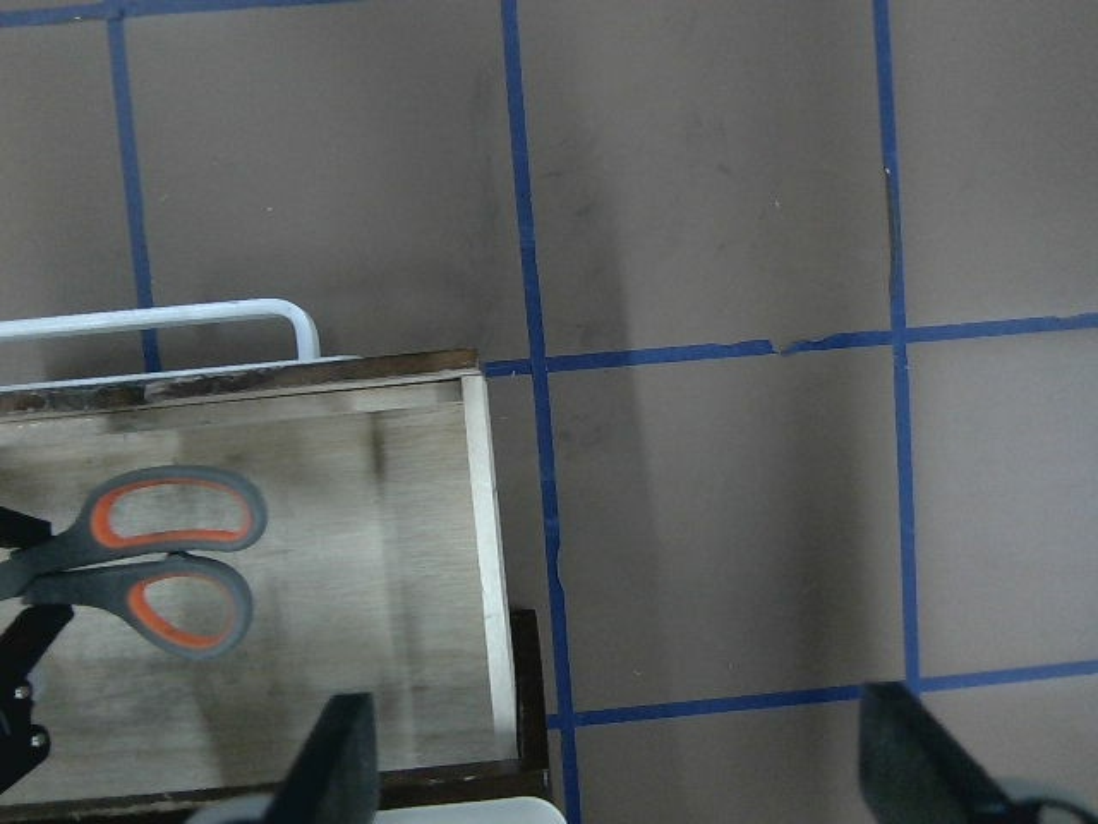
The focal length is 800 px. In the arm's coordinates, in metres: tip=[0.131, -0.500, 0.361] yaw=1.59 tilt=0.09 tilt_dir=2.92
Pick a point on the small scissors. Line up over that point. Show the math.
Small scissors: at (31, 574)
Spot straight below the gripper: (564, 494)
Error right in the picture ≈ -0.233 m
Error up in the picture ≈ -0.010 m
Picture right, in the arm's axes = (cos(yaw), sin(yaw)) = (cos(1.59), sin(1.59)) = (-0.019, 1.000)
Picture up, in the arm's axes = (-sin(yaw), cos(yaw)) = (-1.000, -0.019)
Move = error right · picture right + error up · picture up = -0.233 · (-0.019, 1.000) + (-0.010) · (-1.000, -0.019) = (0.014, -0.233) m
Target = tip + move = (0.131, -0.500) + (0.014, -0.233) = (0.145, -0.733) m
Length of the move = √(0.014² + (-0.233)²) = 0.233 m
Lined up before the move (within 0.02 m)? 0.233 ≥ 0.02, so no
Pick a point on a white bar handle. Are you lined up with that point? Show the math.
White bar handle: at (265, 308)
Spot straight below the gripper: (564, 494)
Error right in the picture ≈ -0.141 m
Error up in the picture ≈ 0.107 m
Picture right, in the arm's axes = (cos(yaw), sin(yaw)) = (cos(1.59), sin(1.59)) = (-0.019, 1.000)
Picture up, in the arm's axes = (-sin(yaw), cos(yaw)) = (-1.000, -0.019)
Move = error right · picture right + error up · picture up = -0.141 · (-0.019, 1.000) + 0.107 · (-1.000, -0.019) = (-0.104, -0.143) m
Target = tip + move = (0.131, -0.500) + (-0.104, -0.143) = (0.027, -0.643) m
Length of the move = √((-0.104)² + (-0.143)²) = 0.177 m
Lined up (within 0.02 m)? 0.177 ≥ 0.02, so no
